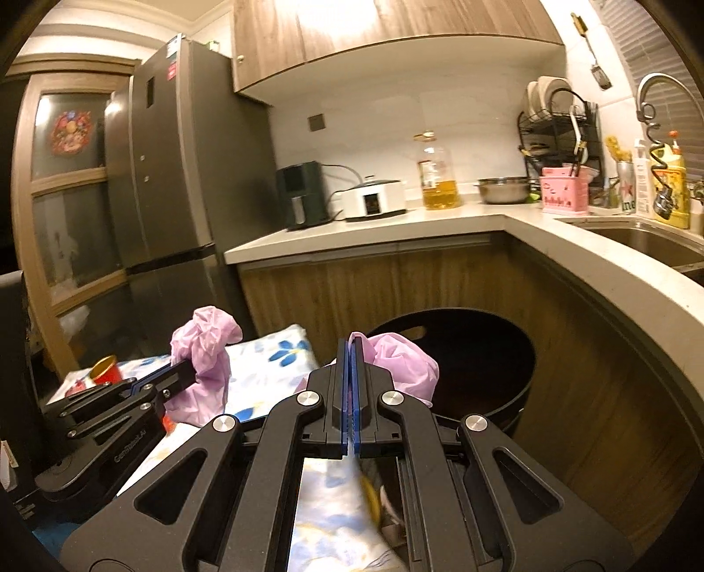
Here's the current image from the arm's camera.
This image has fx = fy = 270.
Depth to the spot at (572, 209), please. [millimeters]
Around 512 millimeters
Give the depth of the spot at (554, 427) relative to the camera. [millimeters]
Around 359 millimeters
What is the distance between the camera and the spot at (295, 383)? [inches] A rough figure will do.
Around 16 inches
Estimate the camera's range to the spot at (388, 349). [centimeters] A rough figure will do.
Around 13 centimeters
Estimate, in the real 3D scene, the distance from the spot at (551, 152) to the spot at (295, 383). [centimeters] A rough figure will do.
Around 132 centimeters
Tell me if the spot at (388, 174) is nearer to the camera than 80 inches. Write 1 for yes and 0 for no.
1
